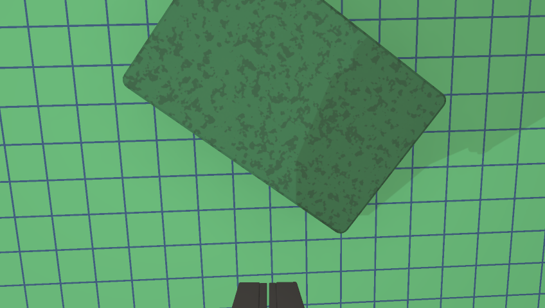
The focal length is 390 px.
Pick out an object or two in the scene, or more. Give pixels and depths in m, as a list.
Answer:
- sponge (288,97): 0.126 m

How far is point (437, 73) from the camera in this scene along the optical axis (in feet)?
0.51

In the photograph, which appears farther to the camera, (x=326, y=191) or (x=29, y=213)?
(x=29, y=213)

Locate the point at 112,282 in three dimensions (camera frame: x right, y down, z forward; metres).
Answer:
(-0.068, 0.054, 0.166)

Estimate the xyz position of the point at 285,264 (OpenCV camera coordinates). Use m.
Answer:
(0.005, 0.048, 0.167)

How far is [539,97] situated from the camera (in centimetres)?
16.0

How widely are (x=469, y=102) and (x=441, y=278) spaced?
3.04 inches

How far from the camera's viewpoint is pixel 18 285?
164 millimetres

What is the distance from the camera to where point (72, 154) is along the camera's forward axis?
156mm

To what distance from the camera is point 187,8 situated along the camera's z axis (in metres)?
0.12

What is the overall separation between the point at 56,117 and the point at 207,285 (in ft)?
0.30

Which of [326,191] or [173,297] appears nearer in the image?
[326,191]

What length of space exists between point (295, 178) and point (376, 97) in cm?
3.8

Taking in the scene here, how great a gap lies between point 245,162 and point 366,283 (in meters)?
0.08

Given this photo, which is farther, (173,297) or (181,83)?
(173,297)

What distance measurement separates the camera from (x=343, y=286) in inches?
6.70

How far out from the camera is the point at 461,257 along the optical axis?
0.558ft

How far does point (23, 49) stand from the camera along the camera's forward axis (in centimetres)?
14.9
